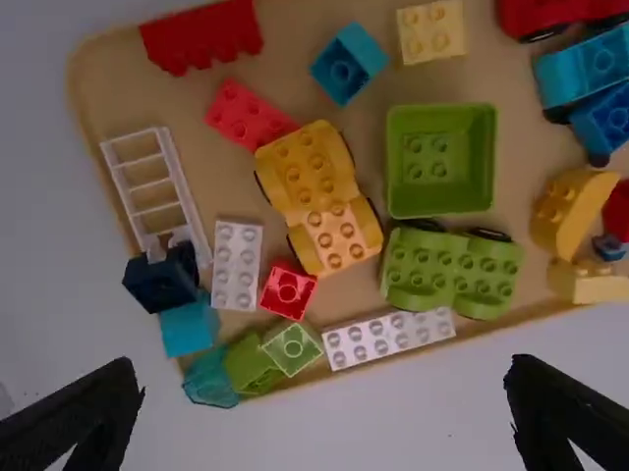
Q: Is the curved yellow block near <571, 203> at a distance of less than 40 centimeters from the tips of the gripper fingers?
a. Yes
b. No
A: a
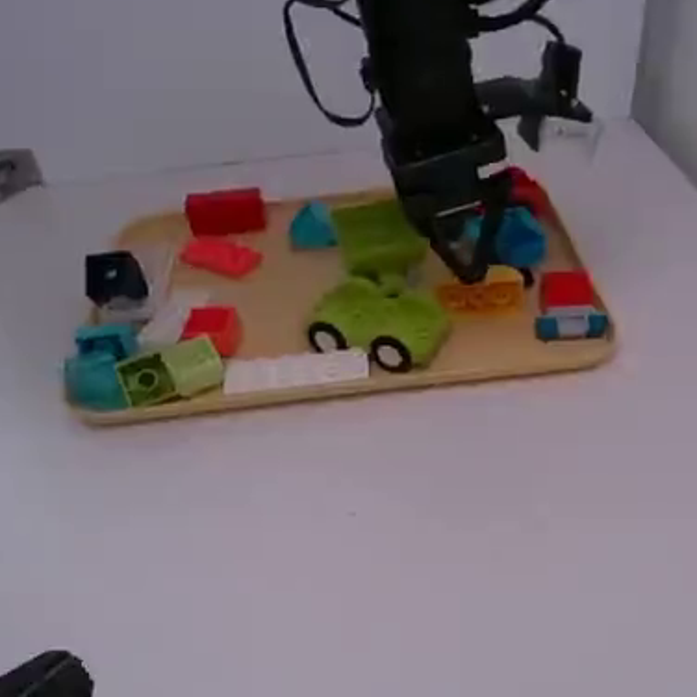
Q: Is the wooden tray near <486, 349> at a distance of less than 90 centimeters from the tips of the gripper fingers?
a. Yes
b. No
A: a
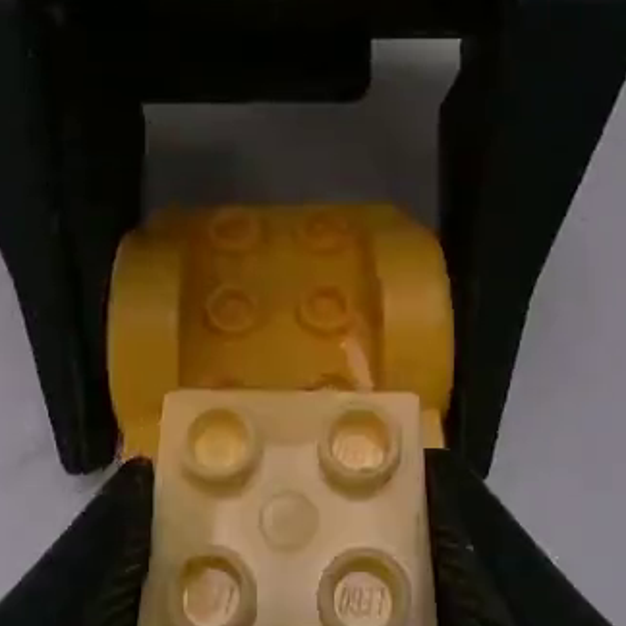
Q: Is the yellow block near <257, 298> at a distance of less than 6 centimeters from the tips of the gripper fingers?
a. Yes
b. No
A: a
